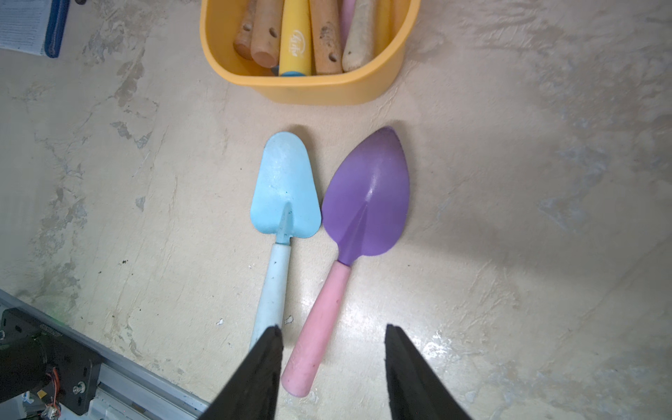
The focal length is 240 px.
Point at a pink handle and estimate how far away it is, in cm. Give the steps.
Position in the image: (306, 356)
Opposite edges: (304, 323), (331, 334)
Apparent size = sqrt((331 - 304)**2 + (334 - 323)**2) = 29 px
Actual size ~ 2.4 cm
Depth = focal length * actual size / apparent size = 240 * 2.4 / 29 = 19.9 cm
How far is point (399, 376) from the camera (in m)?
0.077
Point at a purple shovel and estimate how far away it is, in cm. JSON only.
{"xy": [365, 206], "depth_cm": 21.0}
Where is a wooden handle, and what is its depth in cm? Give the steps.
Position in the image: (264, 48)
Opposite edges: (252, 32), (280, 34)
Apparent size = sqrt((280 - 252)**2 + (34 - 32)**2) = 28 px
Actual size ~ 2.4 cm
Depth = focal length * actual size / apparent size = 240 * 2.4 / 28 = 20.6 cm
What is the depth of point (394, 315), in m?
0.205
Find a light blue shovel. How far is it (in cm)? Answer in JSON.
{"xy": [285, 213], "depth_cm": 23.1}
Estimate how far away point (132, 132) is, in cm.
30.0
